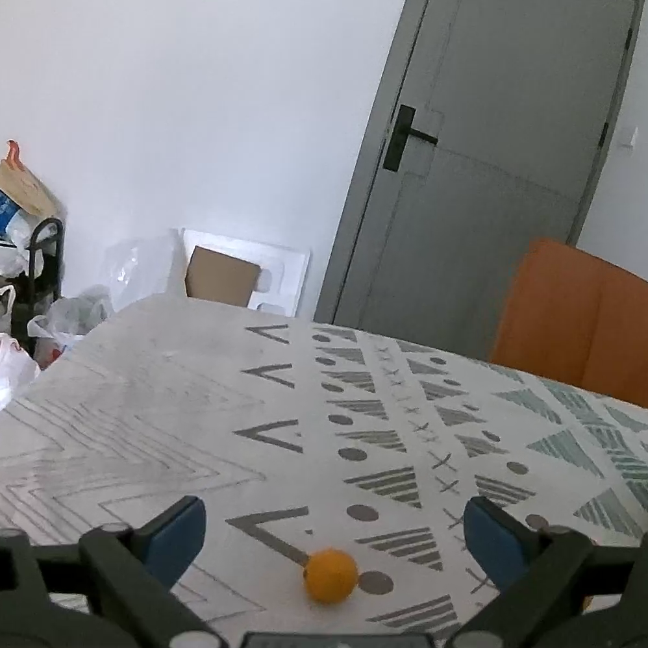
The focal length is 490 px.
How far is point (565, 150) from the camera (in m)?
1.501
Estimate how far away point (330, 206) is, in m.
1.593
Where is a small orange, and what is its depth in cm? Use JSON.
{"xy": [329, 574], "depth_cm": 20.4}
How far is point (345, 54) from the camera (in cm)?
133.5
